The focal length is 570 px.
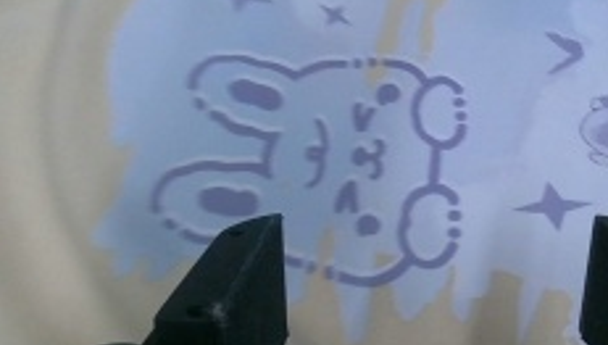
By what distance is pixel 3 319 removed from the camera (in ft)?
0.470

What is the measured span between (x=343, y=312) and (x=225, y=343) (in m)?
0.070

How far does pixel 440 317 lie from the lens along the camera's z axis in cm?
13.2

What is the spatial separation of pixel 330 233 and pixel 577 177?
0.066m

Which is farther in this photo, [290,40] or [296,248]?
[290,40]

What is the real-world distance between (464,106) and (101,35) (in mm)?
101

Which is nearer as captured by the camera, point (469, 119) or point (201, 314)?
point (201, 314)

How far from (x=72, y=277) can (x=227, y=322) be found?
0.287 feet

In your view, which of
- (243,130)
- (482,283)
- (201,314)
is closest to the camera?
(201,314)

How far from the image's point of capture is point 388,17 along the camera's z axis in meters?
0.164

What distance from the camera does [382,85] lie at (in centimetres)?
15.6

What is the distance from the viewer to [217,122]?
0.515 ft

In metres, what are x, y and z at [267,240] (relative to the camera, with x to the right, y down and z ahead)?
(-0.005, 0.011, 0.090)

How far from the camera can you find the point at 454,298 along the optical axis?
0.438 feet

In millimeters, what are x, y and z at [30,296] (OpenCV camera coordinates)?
(-65, 30, 145)

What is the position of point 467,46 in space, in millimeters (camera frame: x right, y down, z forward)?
(46, -35, 158)

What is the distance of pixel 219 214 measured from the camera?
147 millimetres

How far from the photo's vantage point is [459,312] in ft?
0.433

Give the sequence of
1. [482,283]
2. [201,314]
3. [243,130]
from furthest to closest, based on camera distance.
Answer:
1. [243,130]
2. [482,283]
3. [201,314]

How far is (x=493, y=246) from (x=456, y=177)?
0.020 meters

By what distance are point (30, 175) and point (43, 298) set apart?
0.033m

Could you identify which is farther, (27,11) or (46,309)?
(27,11)

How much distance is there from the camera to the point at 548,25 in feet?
0.519
